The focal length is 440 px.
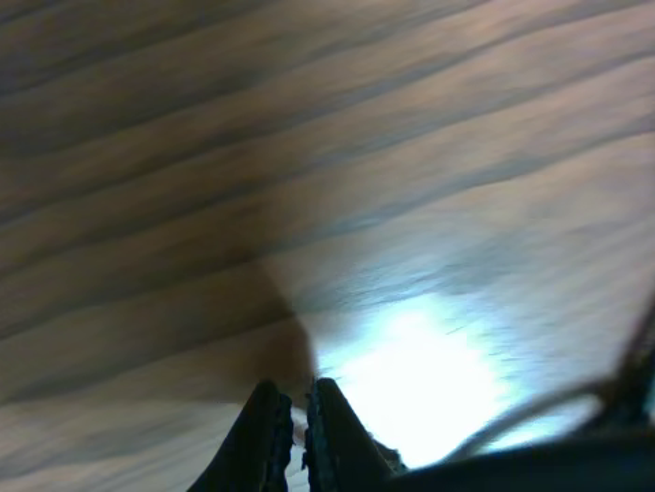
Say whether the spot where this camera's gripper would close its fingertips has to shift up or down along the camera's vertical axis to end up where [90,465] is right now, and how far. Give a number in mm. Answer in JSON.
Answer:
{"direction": "down", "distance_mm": 18}

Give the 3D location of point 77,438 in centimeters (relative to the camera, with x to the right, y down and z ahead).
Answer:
(-5.8, 4.4, 9.8)

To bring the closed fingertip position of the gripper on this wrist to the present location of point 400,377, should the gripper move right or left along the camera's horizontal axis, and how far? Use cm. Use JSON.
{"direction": "right", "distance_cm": 2.5}

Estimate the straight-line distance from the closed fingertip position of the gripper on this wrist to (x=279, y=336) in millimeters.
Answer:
14

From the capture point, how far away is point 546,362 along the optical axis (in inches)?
4.35

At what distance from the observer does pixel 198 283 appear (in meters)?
0.093

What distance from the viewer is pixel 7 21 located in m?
0.076

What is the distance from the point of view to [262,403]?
7.8 cm

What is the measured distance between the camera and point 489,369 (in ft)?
0.356

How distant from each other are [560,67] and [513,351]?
0.063 meters

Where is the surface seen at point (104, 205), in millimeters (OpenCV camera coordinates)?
(-45, -8, 86)

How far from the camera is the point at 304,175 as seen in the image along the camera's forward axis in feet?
0.299

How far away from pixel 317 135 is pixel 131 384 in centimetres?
6.8

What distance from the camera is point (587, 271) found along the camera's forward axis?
106 millimetres

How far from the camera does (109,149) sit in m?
0.084

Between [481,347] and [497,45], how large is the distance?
6.6 cm

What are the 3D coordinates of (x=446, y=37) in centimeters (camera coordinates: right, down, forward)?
(2.3, -4.1, 8.9)

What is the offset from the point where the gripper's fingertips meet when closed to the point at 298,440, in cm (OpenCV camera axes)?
(0.1, 1.3, 1.0)

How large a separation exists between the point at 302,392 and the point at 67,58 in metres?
0.085

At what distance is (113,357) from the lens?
94 mm

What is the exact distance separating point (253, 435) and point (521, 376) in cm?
7.2
